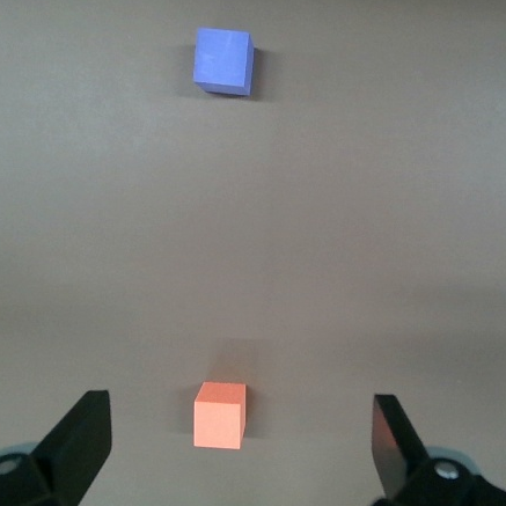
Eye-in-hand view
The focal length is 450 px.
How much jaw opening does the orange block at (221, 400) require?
Best guess: 0.064m.
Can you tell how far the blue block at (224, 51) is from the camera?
Around 0.507m.
